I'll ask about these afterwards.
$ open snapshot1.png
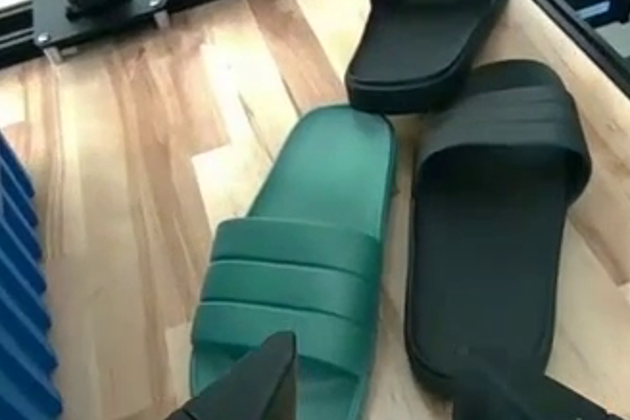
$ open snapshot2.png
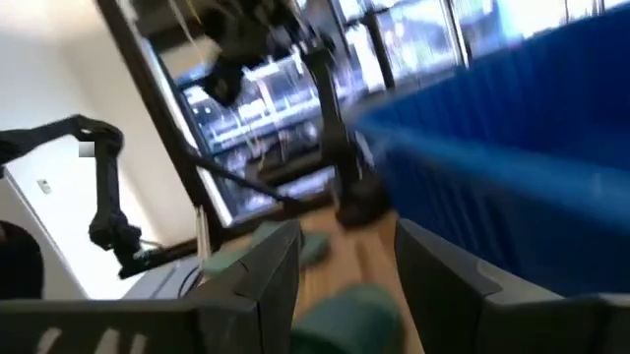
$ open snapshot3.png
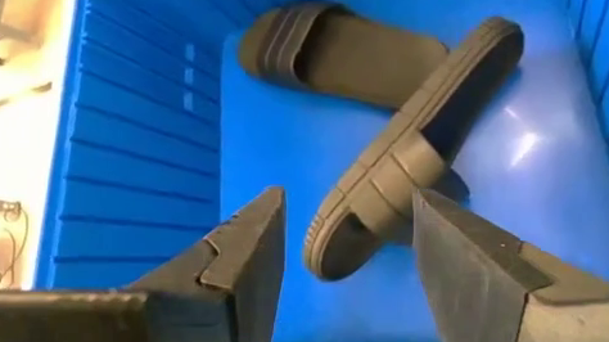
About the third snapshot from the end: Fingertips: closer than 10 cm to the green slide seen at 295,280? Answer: No
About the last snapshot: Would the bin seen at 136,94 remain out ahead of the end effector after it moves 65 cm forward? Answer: No
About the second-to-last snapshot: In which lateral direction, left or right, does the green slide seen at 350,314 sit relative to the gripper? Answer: The green slide seen at 350,314? right.
